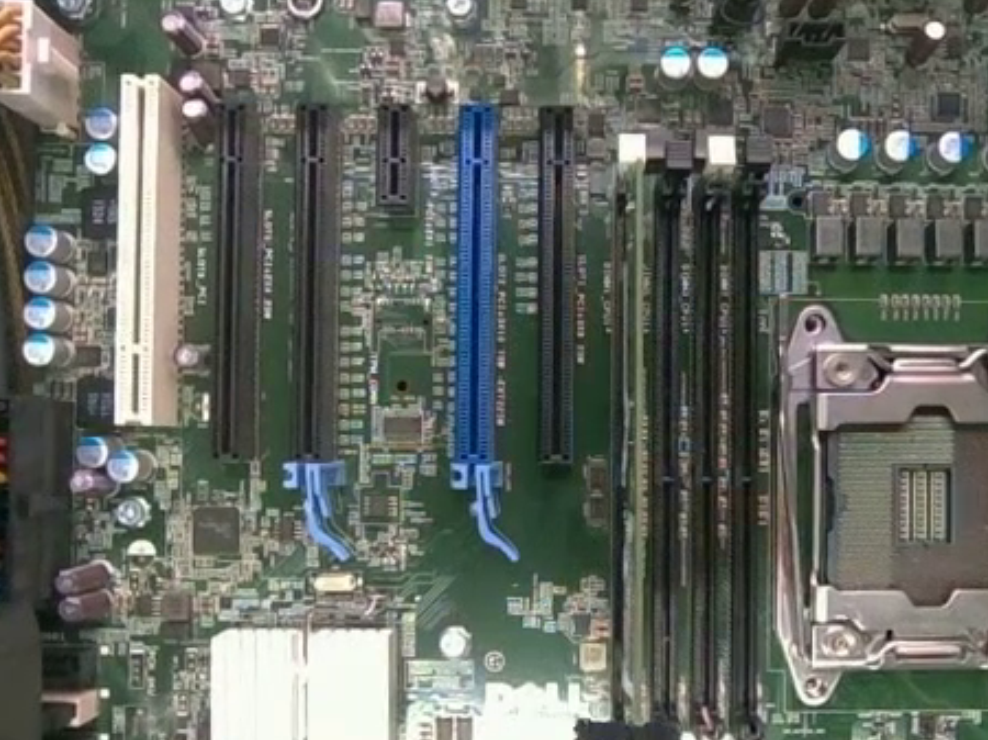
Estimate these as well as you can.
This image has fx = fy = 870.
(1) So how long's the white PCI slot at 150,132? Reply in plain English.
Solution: 86 millimetres or so.
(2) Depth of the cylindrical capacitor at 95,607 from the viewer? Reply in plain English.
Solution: It's 221 millimetres away.
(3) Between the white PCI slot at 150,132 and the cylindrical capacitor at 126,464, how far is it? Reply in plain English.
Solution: Somewhere around 83 millimetres.
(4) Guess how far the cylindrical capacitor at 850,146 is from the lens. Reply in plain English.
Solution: It's 225 millimetres away.
